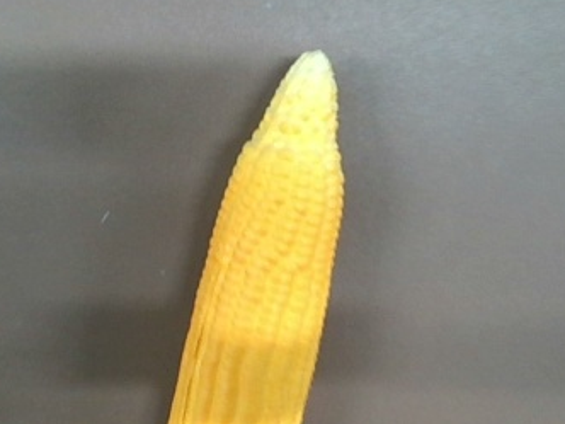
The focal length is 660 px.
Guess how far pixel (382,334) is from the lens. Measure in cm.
27.1
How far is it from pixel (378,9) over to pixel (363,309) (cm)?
11.4
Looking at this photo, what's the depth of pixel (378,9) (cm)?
24.5
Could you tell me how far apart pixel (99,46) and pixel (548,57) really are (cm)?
16.4
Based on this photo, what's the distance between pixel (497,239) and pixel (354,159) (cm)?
6.5
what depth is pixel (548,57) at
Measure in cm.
24.8
